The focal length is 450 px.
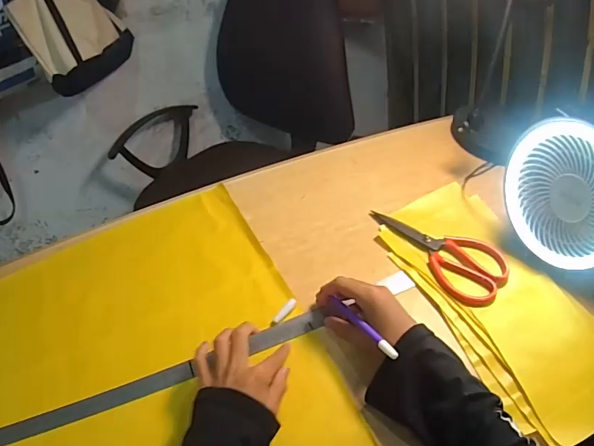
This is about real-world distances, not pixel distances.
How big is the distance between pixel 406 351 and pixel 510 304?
0.191 meters

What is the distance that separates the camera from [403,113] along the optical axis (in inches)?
59.28

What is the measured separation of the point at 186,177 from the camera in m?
1.336

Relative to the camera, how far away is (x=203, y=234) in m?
0.661

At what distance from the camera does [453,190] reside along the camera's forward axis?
2.236ft

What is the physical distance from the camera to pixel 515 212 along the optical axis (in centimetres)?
56.0

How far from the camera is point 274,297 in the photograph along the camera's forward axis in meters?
0.558

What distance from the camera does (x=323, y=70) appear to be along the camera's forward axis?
42.99 inches

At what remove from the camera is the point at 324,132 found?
1.240 metres

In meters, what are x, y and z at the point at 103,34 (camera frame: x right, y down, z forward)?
(-0.438, -0.489, 0.983)

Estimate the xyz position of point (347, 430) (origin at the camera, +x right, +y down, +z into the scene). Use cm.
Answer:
(5.9, 20.4, 42.4)

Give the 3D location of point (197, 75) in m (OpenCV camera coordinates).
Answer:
(-0.277, -0.452, 1.299)

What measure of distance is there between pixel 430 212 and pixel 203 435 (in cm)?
44.9

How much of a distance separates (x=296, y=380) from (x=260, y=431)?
0.083m

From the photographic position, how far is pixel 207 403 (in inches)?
15.98
